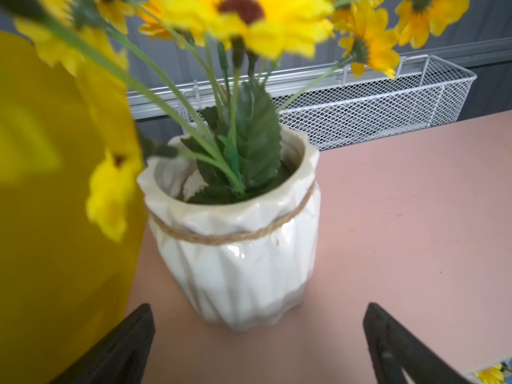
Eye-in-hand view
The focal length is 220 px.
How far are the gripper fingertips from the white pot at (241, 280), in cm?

approximately 2.0 centimetres

